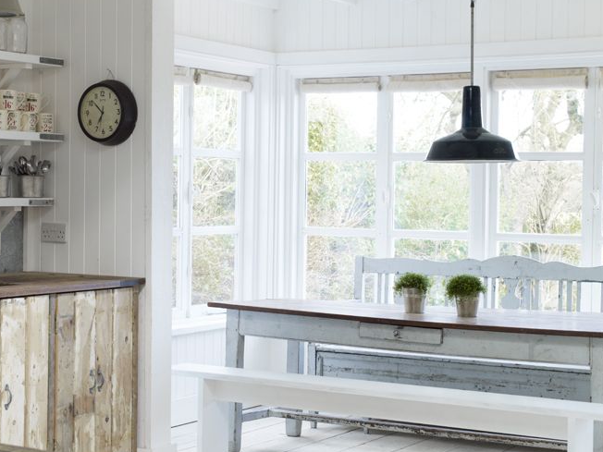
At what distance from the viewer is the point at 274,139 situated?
7.72m

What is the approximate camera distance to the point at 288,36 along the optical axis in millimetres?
7729

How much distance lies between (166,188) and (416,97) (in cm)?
246

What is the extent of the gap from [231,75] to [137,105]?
2011mm

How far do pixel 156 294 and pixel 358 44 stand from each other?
276cm

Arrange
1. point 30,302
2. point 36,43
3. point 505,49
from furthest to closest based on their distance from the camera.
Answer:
point 505,49 > point 36,43 > point 30,302

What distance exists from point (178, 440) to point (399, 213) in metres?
2.12

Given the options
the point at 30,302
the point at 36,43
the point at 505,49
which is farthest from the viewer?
the point at 505,49

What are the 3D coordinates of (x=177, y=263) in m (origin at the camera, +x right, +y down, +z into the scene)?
(-0.77, 0.24, 6.97)

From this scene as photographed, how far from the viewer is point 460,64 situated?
7.14 meters

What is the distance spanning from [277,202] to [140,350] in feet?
8.12

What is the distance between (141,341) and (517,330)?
1.79m

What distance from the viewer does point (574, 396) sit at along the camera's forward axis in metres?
6.03

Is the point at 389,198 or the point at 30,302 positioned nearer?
the point at 30,302

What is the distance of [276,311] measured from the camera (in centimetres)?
596

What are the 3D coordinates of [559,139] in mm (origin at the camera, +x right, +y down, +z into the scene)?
(1570, -528, 6881)

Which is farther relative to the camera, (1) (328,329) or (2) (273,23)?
(2) (273,23)

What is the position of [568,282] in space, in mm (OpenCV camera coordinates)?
(1544, 326, 6567)

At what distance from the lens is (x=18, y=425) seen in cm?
482

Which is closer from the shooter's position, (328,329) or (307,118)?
(328,329)

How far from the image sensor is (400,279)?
19.4ft

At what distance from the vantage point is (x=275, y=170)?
772 centimetres

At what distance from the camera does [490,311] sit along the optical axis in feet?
19.5
